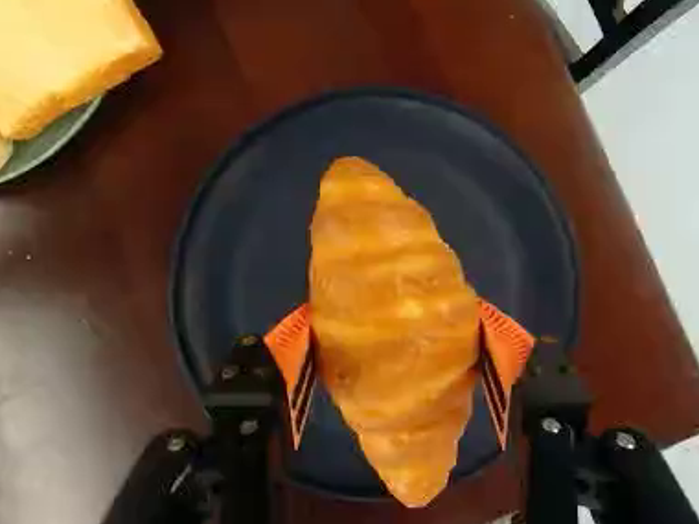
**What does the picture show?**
A gripper's two orange fingers are on either side of a golden croissant above a dark round plate on a brown wooden table, with part of a yellow bread-like item on another plate at the upper left.

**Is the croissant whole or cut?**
The croissant looks whole.

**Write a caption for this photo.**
A robotic gripper with orange fingers holds a croissant over a dark plate.

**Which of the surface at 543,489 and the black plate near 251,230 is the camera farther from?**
the black plate near 251,230

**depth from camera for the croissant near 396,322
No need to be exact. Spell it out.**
one hundred fifty-three millimetres

